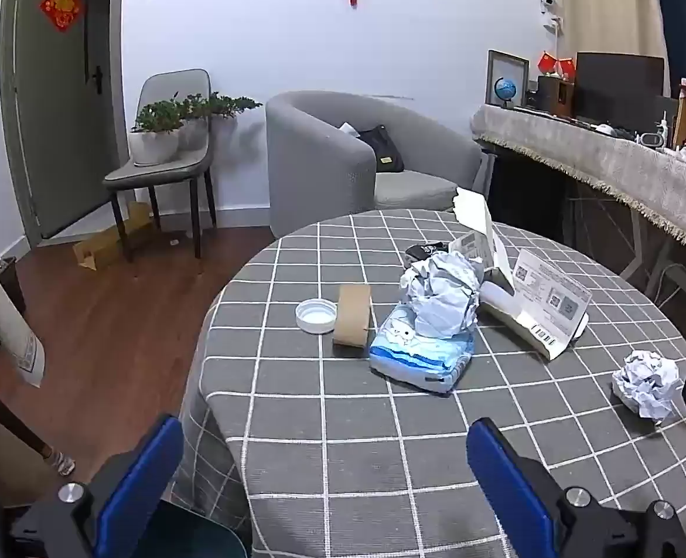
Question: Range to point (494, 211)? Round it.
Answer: About 1.58 metres.

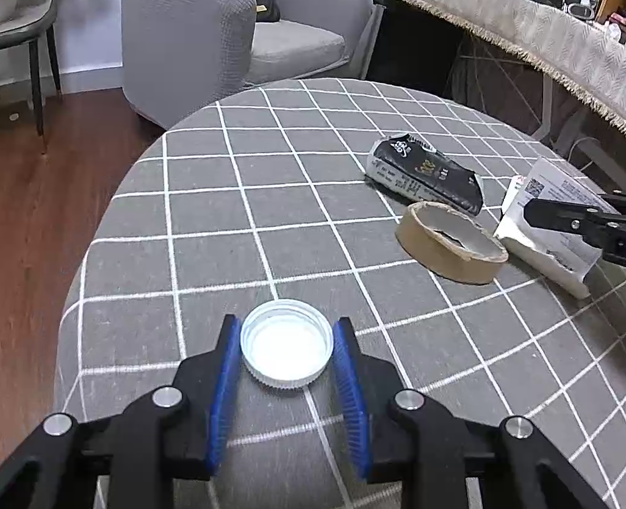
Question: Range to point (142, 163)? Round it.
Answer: About 0.20 metres.

